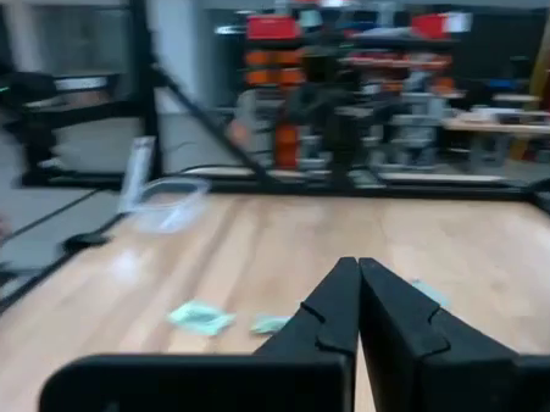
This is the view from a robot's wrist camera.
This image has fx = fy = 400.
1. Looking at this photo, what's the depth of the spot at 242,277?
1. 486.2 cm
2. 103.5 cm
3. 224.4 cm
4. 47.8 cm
4
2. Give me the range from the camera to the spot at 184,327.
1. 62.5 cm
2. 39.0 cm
2
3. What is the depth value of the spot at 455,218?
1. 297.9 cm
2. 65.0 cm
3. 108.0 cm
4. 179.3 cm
2
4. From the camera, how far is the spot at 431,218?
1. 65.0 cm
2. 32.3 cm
1
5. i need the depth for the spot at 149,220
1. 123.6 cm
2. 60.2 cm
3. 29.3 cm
2
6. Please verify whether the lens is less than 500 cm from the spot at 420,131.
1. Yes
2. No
1
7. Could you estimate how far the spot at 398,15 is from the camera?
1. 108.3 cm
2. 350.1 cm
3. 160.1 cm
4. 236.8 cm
2
